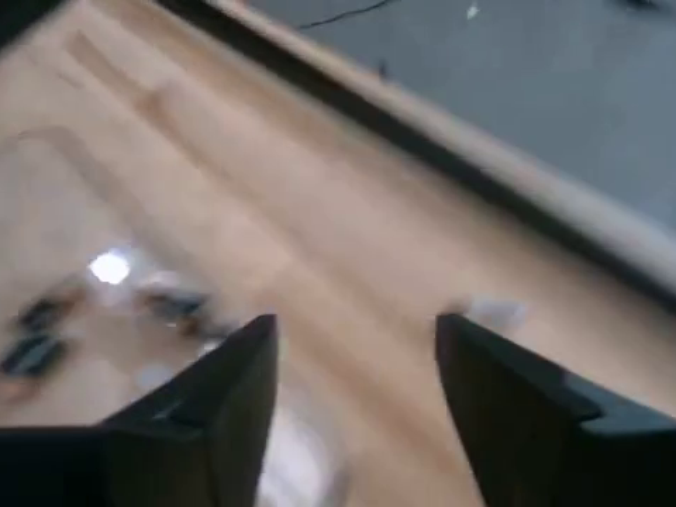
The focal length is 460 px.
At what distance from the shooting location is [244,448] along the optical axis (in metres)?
0.074

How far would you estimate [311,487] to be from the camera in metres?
0.244

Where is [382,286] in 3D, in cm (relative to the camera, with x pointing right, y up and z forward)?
(2.7, -2.1, 28.6)

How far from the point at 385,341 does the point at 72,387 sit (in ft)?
0.666

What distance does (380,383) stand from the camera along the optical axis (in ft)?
0.858

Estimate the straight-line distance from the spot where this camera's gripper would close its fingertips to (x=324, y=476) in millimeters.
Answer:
170

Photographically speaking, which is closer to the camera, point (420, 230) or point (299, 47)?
point (420, 230)

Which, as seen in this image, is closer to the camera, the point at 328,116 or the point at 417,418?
the point at 417,418

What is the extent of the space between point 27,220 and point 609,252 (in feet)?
1.345

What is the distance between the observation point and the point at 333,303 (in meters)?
0.286

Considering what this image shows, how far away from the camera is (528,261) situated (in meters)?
0.279

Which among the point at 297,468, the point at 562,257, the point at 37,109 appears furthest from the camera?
the point at 37,109

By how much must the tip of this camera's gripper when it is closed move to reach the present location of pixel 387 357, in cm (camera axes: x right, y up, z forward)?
(2.3, -4.1, 15.8)

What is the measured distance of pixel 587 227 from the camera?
269 mm

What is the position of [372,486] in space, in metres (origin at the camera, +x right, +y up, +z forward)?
(0.018, -0.123, 0.240)

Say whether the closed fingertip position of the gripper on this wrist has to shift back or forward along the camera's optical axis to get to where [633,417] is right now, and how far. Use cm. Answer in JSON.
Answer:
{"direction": "back", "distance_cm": 4.8}

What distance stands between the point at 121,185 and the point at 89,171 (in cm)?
3.7

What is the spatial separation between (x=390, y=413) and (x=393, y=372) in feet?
0.074

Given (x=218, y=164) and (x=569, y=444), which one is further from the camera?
(x=218, y=164)

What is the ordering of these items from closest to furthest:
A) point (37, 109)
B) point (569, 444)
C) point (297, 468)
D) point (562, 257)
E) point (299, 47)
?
point (569, 444) < point (297, 468) < point (562, 257) < point (299, 47) < point (37, 109)

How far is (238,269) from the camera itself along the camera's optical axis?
306 mm

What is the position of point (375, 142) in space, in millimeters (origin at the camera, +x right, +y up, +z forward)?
(27, 80, 332)

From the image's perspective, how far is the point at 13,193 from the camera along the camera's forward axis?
0.366 meters

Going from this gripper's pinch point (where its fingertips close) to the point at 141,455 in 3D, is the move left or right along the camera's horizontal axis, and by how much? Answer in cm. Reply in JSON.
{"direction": "left", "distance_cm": 2.3}

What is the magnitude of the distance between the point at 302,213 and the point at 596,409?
0.265 m

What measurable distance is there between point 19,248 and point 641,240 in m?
0.424

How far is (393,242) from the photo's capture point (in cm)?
29.7
